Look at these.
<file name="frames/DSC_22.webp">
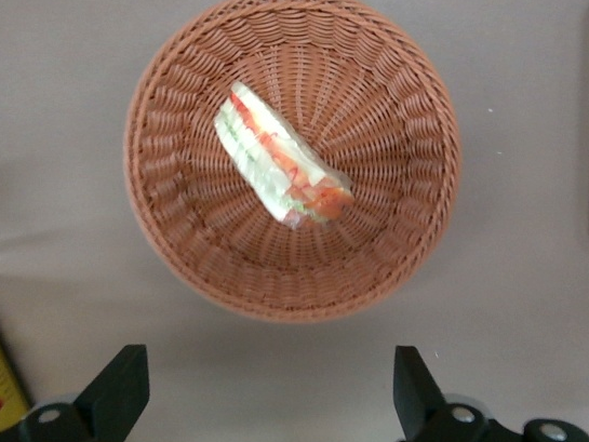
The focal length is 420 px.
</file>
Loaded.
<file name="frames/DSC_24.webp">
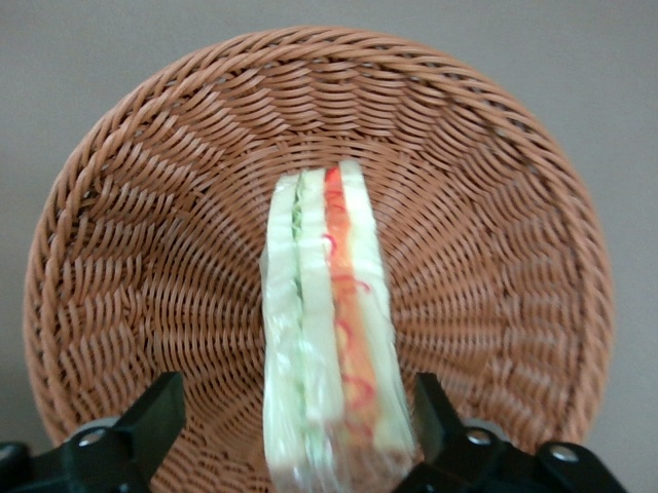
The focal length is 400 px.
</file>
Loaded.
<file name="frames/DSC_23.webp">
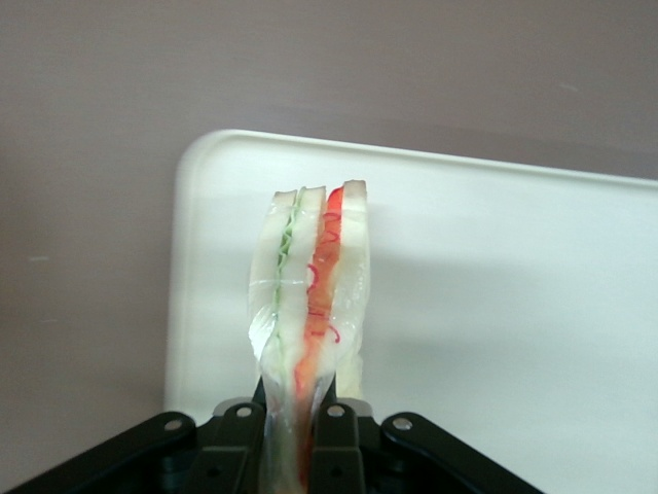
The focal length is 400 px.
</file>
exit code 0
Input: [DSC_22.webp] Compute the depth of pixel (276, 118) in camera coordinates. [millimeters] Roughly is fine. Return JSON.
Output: {"answer_mm": 332}
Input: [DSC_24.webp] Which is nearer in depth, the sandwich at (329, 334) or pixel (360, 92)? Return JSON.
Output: {"answer": "sandwich at (329, 334)"}
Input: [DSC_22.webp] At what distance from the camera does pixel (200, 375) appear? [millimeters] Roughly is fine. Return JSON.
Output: {"answer_mm": 504}
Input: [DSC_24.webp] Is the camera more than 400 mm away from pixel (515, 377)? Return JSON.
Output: {"answer": false}
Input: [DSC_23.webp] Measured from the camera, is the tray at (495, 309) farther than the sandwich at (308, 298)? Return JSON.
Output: {"answer": true}
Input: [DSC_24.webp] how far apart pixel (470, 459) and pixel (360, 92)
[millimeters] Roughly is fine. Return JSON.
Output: {"answer_mm": 169}
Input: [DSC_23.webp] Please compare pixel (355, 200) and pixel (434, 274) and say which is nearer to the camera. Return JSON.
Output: {"answer": "pixel (355, 200)"}
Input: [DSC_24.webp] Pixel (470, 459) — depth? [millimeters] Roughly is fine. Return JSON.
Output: {"answer_mm": 96}
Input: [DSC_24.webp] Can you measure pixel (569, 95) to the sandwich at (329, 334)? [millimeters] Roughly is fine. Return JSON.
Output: {"answer_mm": 214}
